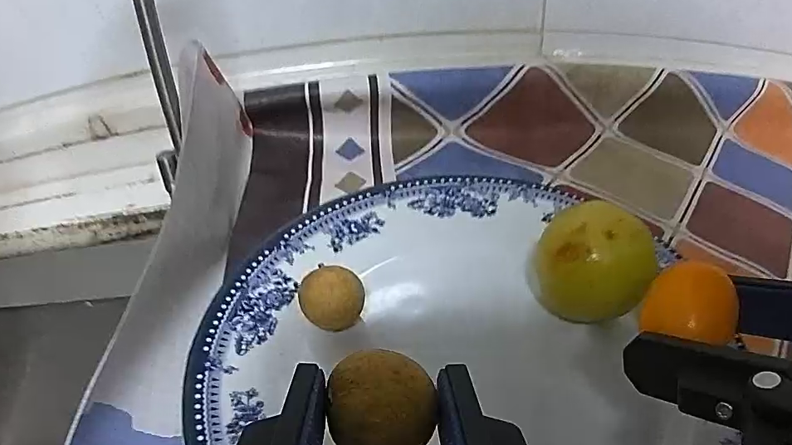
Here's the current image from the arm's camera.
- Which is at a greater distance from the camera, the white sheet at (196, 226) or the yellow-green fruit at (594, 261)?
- The white sheet.
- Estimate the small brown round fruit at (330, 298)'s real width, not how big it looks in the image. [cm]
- 2.7 centimetres.
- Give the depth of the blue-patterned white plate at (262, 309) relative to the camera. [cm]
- 20.5 centimetres.
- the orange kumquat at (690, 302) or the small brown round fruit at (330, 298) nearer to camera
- The orange kumquat.
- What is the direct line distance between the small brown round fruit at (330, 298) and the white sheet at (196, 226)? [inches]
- 2.9 inches.
